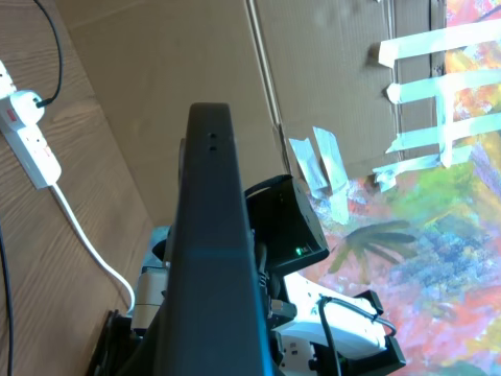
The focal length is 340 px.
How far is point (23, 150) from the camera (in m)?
0.525
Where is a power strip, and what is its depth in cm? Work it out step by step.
Pixel: (9, 103)
Opposite edges: (1, 130), (38, 108)
Apparent span = √((38 − 1)² + (130 − 108)²) = 43 px
Physical span ≈ 6.4 cm
Depth = focal length × physical span / apparent span = 340 × 6.4 / 43 = 50.6 cm
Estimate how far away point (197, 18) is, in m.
0.795
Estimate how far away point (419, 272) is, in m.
1.135
